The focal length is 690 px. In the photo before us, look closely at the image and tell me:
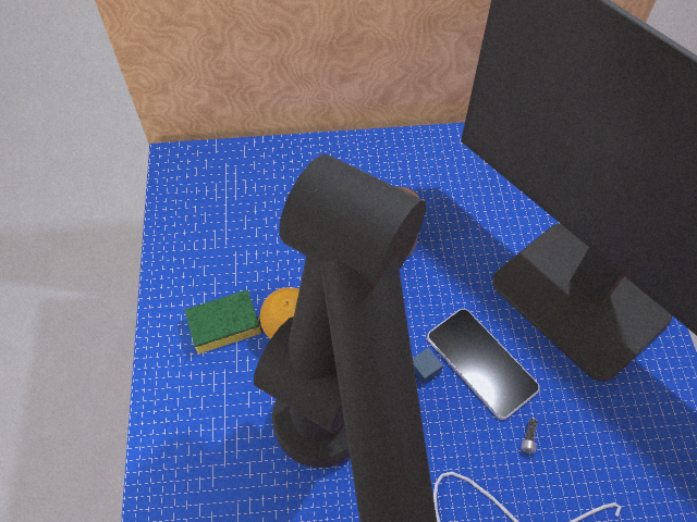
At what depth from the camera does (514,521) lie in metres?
0.85

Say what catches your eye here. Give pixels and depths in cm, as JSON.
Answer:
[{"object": "block", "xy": [426, 365], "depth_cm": 93.8}, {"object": "sponge", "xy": [222, 321], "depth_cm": 96.3}, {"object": "phone", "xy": [482, 363], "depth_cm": 95.5}, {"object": "bolt", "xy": [529, 438], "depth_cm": 89.7}]

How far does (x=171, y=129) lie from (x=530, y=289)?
0.65 m

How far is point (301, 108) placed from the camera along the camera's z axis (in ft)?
3.81

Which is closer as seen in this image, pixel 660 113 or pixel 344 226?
pixel 344 226

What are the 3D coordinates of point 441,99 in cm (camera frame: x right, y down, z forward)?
(15.8, -27.5, 117.5)

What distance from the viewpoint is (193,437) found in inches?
35.81

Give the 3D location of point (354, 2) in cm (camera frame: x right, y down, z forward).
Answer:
(0.8, -37.0, 98.8)

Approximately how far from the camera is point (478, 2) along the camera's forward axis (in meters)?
1.01

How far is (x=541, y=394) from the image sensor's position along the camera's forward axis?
37.07 inches

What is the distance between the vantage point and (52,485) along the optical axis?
1.55m

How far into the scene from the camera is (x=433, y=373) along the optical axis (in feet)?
3.08

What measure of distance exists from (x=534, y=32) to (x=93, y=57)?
6.035ft

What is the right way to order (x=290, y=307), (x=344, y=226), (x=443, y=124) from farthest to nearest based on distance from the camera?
1. (x=443, y=124)
2. (x=290, y=307)
3. (x=344, y=226)

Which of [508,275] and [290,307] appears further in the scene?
[508,275]

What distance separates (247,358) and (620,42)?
0.61m

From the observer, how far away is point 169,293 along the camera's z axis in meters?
1.02

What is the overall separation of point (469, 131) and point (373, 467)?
1.783ft
